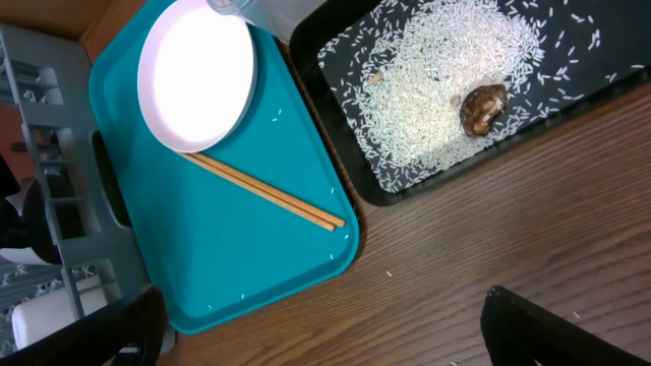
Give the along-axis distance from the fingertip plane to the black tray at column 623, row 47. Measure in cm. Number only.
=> 18.2
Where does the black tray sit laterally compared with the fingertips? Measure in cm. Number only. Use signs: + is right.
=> +21.3
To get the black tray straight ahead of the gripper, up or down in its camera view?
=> up
